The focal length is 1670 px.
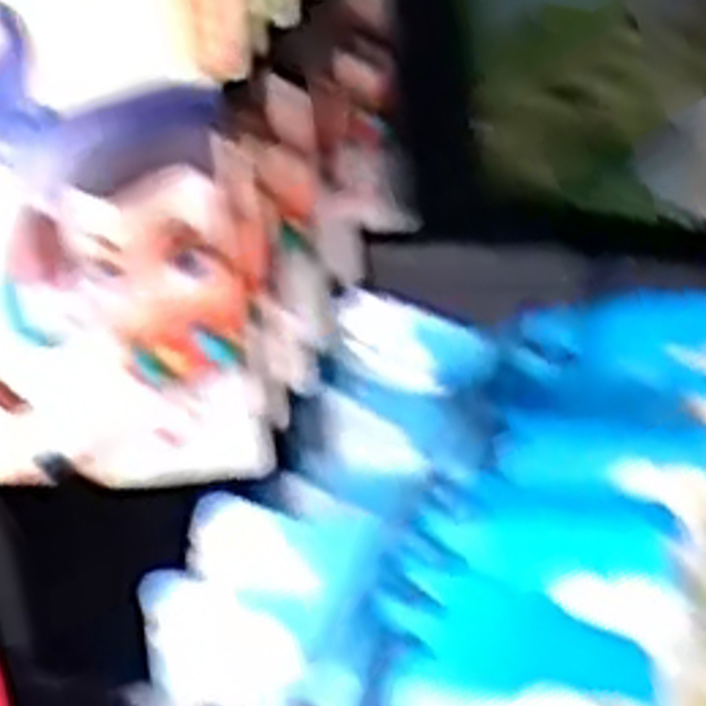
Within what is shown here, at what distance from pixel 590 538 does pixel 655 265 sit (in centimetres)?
17.2

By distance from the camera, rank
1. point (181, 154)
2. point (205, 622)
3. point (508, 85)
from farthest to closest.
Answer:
point (508, 85) → point (205, 622) → point (181, 154)

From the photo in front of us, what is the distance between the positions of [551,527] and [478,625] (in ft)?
0.192

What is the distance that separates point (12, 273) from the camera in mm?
533

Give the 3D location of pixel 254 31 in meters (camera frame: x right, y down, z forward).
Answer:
(-0.032, -0.103, 0.530)

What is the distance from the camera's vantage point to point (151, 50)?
50.4cm

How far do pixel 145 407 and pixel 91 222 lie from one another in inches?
2.90

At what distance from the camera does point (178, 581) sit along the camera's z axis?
1.892 feet

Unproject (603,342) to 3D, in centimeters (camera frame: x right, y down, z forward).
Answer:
(10.7, -0.5, 71.3)

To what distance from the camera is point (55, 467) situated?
1.902 feet

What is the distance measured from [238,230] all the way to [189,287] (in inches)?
0.98

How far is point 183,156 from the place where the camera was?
1.733ft

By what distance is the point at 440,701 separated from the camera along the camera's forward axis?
0.551 meters

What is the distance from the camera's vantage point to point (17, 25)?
494 mm

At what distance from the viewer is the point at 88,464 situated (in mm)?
577

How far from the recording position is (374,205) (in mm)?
714

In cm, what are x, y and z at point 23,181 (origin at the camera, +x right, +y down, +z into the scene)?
(-10.5, -5.4, 52.4)

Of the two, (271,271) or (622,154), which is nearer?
(271,271)

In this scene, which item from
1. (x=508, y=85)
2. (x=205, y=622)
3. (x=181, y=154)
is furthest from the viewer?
(x=508, y=85)

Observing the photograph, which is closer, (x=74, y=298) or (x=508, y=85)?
(x=74, y=298)

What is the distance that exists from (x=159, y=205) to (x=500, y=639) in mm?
178

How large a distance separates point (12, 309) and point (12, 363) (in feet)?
0.077

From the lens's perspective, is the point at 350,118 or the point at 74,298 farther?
the point at 350,118
